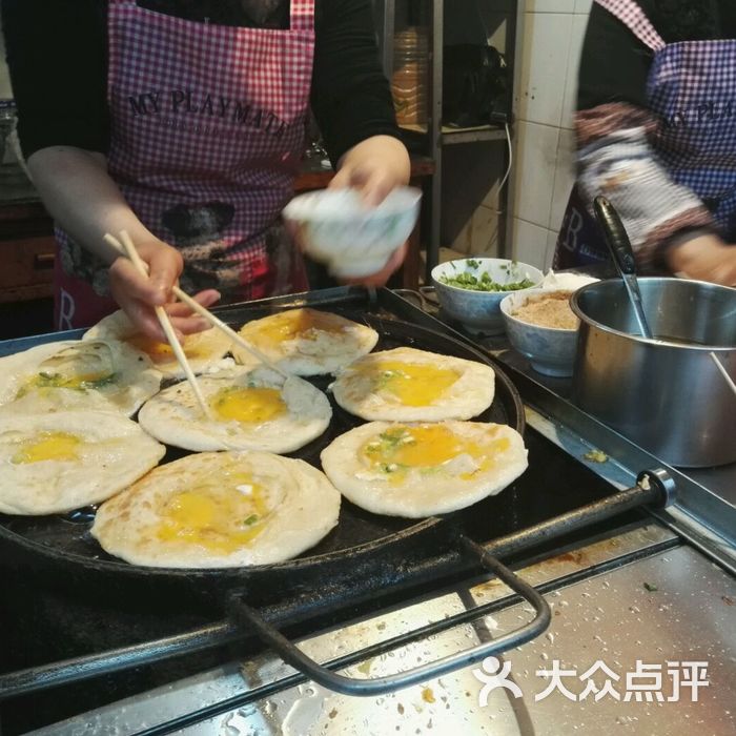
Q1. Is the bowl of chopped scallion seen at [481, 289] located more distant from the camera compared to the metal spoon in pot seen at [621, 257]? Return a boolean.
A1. true

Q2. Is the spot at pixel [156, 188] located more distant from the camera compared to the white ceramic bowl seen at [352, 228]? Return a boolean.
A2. true

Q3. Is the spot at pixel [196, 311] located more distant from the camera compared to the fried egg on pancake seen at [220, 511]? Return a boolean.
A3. true

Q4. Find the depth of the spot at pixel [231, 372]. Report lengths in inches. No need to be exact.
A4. around 42 inches

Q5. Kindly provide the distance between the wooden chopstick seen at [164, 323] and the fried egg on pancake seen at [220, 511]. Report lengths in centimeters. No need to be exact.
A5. around 20 centimeters

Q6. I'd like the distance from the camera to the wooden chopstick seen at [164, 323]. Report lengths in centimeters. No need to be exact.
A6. around 99 centimeters

